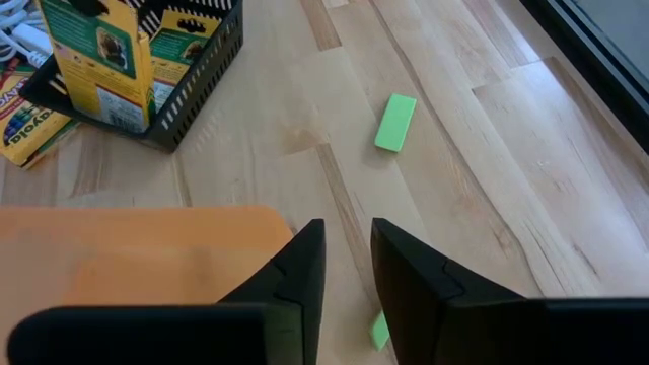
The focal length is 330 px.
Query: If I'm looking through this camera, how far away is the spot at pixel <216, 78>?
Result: 0.286 metres
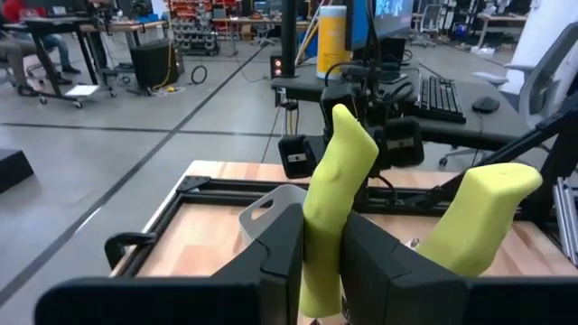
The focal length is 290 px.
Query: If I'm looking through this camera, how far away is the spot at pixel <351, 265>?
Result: 0.082 metres
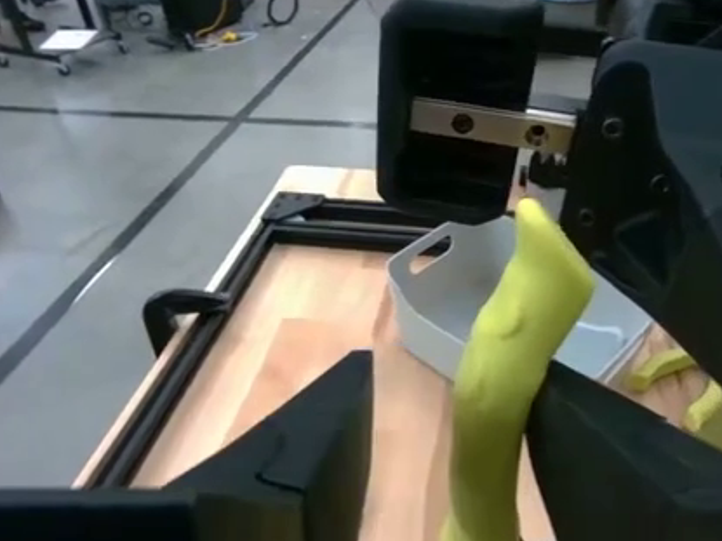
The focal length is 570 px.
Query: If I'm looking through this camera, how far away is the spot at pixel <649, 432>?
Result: 0.070 metres
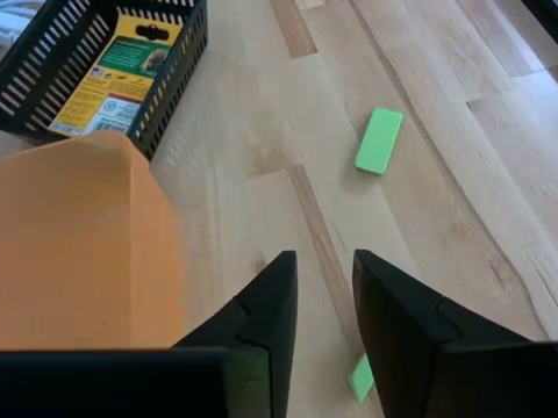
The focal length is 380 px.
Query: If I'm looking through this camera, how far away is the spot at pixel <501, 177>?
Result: 0.252 metres
